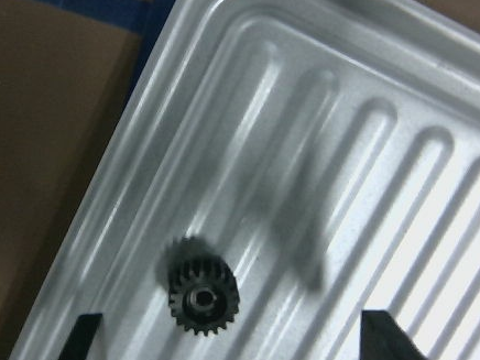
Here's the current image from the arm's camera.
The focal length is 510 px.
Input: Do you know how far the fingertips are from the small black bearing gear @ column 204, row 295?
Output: 14 millimeters
